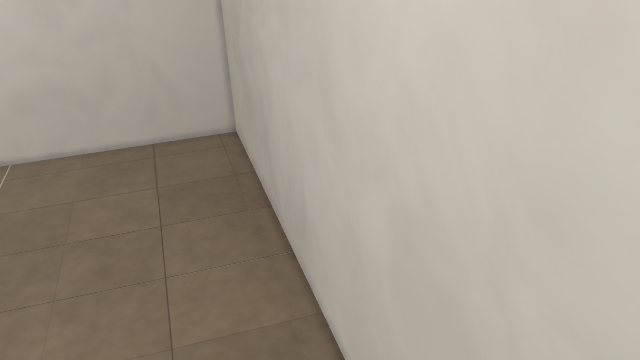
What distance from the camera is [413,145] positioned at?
83.8cm

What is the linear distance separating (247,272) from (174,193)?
0.732 metres

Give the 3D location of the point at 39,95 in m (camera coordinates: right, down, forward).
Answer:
(-1.399, -0.421, 2.703)

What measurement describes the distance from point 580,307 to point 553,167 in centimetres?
14.0

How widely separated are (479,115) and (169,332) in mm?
1300

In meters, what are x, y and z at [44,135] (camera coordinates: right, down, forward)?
(-1.418, -0.229, 2.791)

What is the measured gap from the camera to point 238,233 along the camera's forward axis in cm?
212.0

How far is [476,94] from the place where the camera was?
0.644m

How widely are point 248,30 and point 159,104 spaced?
98.8cm

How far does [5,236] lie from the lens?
2.174m

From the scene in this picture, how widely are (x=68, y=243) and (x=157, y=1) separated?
4.197 ft

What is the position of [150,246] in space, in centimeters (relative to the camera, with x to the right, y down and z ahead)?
(-64.5, 25.3, 206.4)

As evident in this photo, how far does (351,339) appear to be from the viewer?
1.405m

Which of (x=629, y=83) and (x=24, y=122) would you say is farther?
(x=24, y=122)

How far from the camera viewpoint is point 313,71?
1.316 meters

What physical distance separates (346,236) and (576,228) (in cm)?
79.4

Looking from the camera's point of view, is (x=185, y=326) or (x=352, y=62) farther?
(x=185, y=326)

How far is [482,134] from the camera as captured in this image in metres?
0.646

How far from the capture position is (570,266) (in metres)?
0.535

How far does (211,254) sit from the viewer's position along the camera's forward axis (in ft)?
6.559

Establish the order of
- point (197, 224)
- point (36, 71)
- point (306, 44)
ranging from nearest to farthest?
point (306, 44) < point (197, 224) < point (36, 71)

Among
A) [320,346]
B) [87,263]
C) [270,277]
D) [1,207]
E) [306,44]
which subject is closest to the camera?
[306,44]
